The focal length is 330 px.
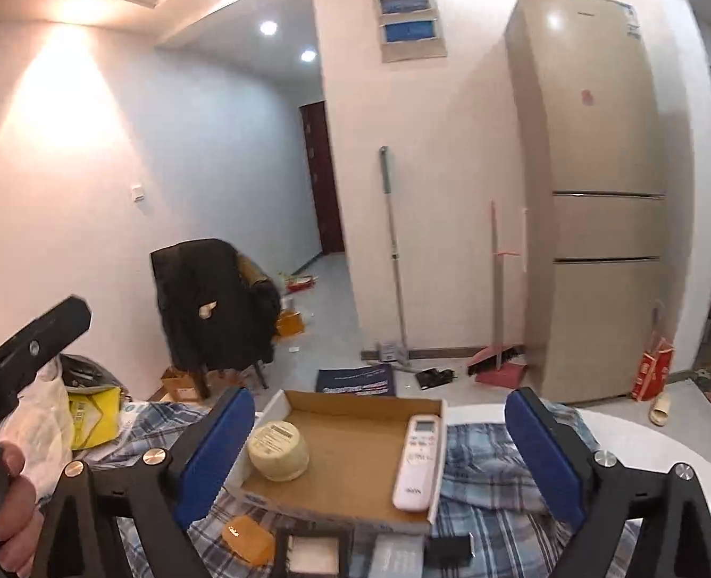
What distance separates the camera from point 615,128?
0.770 metres

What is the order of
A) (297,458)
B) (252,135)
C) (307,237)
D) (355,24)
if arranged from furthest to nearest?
(307,237) → (252,135) → (355,24) → (297,458)

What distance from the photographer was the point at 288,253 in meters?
3.718

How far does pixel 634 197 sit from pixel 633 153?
165 millimetres

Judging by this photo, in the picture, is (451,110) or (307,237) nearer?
(451,110)

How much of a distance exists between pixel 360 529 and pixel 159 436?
13.13 inches

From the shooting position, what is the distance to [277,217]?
349.2cm

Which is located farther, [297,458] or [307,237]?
[307,237]

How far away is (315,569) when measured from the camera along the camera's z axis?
0.705 ft

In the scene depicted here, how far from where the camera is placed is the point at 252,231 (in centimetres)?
302.1

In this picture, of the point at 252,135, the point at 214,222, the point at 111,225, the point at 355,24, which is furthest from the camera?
the point at 252,135

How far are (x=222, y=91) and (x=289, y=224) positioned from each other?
5.703 feet

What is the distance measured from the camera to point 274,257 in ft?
11.192

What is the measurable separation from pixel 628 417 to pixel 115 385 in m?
1.830

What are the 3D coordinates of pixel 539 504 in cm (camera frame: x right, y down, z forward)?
(17.4, 20.9, 22.7)

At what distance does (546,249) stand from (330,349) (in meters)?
1.475

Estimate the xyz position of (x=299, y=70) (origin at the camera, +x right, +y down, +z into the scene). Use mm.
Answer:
(-692, -2545, 3162)

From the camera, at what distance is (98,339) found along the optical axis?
1.374m

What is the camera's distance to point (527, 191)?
1.320m

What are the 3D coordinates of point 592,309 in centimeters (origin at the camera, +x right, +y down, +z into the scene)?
(92.1, 7.4, 103.0)

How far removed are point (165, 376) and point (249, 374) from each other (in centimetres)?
53.5

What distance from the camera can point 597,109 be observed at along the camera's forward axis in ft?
2.527

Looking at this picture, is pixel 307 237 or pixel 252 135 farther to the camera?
pixel 307 237
